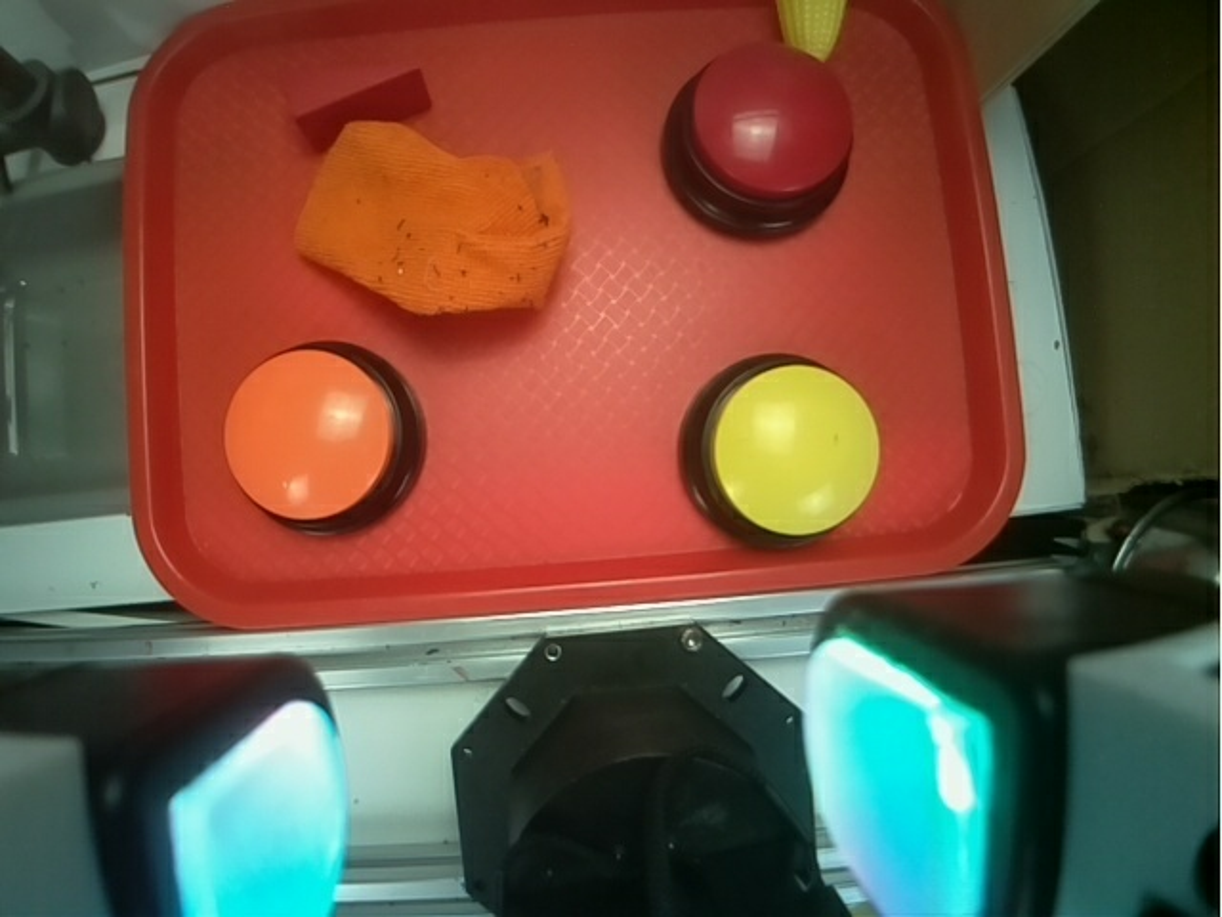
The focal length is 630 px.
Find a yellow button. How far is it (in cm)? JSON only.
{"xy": [795, 438], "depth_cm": 26.2}
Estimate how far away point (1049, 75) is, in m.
0.289
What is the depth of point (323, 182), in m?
0.283
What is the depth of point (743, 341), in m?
0.298
